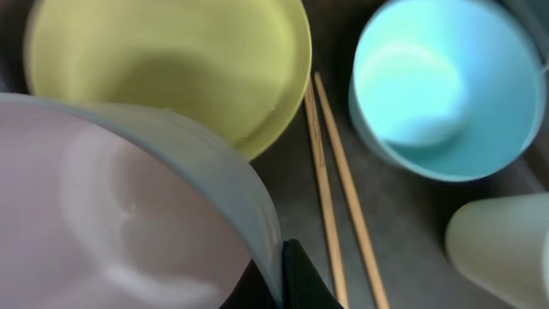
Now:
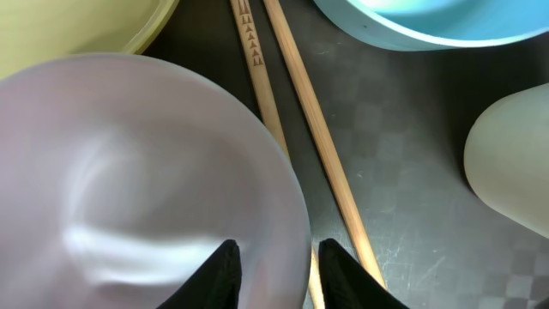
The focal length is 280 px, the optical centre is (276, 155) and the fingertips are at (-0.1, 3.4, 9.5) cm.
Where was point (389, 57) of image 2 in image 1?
[398, 171]
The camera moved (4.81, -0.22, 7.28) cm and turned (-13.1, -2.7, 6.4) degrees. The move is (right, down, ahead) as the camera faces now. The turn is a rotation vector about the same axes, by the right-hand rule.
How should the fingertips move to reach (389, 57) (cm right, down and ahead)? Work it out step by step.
Same point in image 1: (398, 171)
Lens distortion: small
Corrected for the turn = (398, 171) rotated by (13.1, 2.7, -6.4) degrees = (414, 91)
Shift in y = 91 - 57 = 34 px
Pixels from centre = 91 - 155 = -64 px
Depth = (focal length × move down - pixels from centre × move ahead) / shift = (280 × (-0.22) - (-64) × 7.28) / 34 = (-61.6 - (-465.92)) / 34 = 404.32 / 34 = 11.9 cm
Right of the camera = (x - centre x) × depth / focal length = (389 - 276) × 11.9 / 280 = 4.8 cm
Down from the camera = (y - centre y) × depth / focal length = (57 - 155) × 11.9 / 280 = -4.2 cm
From the fingertips = (right, down, depth) - fingertips = (4.8, -4.2, 11.9) - (-0.1, 3.4, 9.5) = (4.9, -7.6, 2.4) cm
Between the fingers? no
